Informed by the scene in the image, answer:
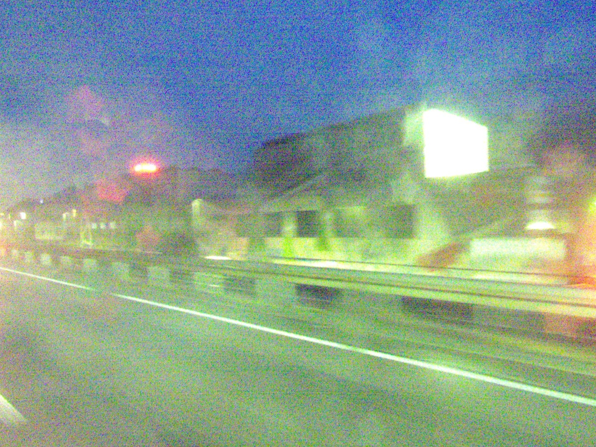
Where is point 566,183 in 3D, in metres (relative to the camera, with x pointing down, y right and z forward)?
(-3.00, 20.77, 32.60)

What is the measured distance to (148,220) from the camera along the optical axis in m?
64.5

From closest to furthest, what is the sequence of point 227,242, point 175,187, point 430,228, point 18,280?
1. point 18,280
2. point 430,228
3. point 227,242
4. point 175,187

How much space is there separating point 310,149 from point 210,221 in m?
18.2

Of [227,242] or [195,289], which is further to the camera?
[227,242]

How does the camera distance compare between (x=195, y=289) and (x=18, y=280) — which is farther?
(x=195, y=289)

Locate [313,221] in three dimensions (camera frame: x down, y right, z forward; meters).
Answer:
(-0.21, 1.48, 39.12)

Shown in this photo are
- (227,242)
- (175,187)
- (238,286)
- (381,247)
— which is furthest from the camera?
(175,187)

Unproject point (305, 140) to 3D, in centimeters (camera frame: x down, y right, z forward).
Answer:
(-774, 75, 3938)

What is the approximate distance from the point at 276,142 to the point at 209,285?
23683 mm

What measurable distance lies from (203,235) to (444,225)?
32.7 meters

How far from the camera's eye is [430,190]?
30.6m

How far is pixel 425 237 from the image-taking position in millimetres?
31021

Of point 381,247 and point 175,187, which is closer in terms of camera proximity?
point 381,247

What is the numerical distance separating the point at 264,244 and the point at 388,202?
16006 millimetres

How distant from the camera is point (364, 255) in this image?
1380 inches

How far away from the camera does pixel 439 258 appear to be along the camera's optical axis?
30.3m

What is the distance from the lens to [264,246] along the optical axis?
44342mm

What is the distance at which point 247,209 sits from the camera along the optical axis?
4619 centimetres

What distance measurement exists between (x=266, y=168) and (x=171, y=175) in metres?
21.1

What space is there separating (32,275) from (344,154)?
27804mm

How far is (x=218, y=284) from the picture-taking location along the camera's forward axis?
23.3m

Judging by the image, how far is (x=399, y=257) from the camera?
32.6 m
